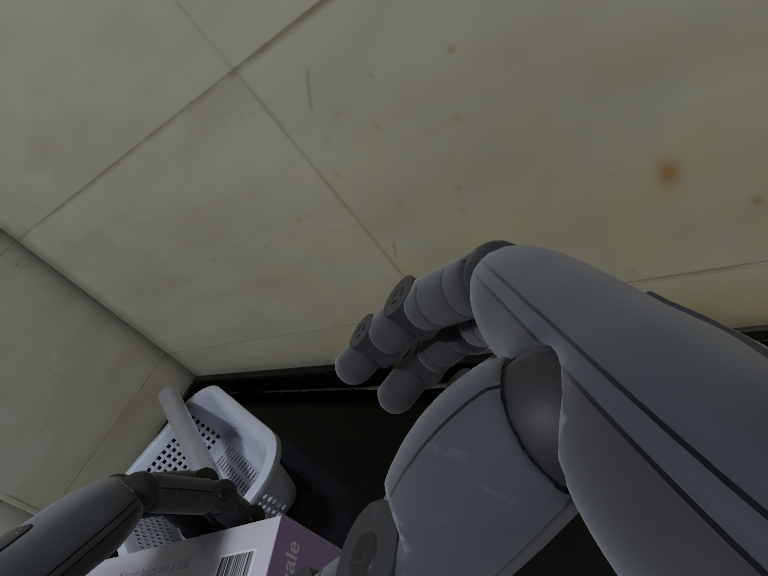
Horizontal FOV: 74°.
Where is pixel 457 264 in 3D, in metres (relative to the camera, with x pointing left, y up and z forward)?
(-0.021, 0.007, 0.146)

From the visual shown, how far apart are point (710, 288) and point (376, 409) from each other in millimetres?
414

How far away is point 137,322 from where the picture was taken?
874mm

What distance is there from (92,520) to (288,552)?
0.091 m

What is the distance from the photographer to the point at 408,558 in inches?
3.54

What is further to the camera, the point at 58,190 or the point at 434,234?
the point at 58,190

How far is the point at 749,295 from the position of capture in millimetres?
383

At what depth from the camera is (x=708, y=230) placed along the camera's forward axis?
35.4 centimetres

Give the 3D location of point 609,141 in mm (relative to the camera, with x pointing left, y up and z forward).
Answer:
(-147, 96, 331)

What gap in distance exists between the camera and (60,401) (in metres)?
0.803

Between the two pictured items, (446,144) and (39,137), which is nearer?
(446,144)

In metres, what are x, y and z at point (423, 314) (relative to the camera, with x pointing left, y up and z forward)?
(-0.013, -0.009, 0.162)

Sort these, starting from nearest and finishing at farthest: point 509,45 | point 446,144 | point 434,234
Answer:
1. point 509,45
2. point 446,144
3. point 434,234

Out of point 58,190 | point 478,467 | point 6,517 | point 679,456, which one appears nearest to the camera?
point 679,456

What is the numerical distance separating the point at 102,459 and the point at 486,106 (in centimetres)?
83.2

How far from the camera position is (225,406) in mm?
739

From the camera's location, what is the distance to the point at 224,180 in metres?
0.500

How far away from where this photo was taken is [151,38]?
0.399 m

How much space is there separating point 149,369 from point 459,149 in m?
0.763

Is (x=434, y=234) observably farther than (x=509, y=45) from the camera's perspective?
Yes

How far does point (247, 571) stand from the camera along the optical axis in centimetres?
24.7

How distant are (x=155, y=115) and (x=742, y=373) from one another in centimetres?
50.4

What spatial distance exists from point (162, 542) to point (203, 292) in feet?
1.138
